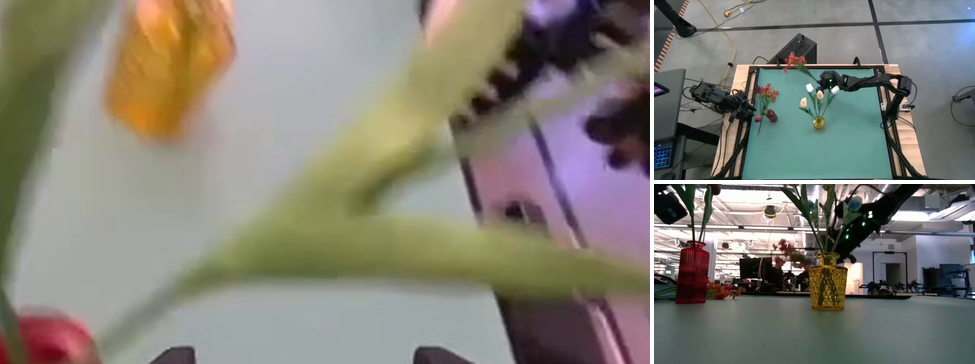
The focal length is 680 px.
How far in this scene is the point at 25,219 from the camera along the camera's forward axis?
36.2 centimetres

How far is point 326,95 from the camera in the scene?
0.62m

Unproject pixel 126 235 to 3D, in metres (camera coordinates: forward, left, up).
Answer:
(0.395, 0.119, -0.032)

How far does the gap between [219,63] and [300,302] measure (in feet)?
0.54

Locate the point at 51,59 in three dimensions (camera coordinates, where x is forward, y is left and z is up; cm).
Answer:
(10.9, 4.5, 2.0)

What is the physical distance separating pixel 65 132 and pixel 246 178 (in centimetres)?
13.1

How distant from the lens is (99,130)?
438mm

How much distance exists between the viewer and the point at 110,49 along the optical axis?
19.58 inches

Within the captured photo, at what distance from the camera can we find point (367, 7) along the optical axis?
0.78 metres

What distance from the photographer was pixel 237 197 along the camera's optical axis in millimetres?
473

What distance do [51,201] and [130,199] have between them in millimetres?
52

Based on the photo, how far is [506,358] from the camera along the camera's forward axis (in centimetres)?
52.7

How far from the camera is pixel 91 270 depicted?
1.198 feet

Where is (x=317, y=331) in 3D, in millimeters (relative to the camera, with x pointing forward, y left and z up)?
(433, 5, -97)

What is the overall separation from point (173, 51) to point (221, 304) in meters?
0.16

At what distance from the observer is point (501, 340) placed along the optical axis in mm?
540

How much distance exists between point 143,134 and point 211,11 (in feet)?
0.31

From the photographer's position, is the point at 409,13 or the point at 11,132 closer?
the point at 11,132

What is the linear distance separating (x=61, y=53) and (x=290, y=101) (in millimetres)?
476
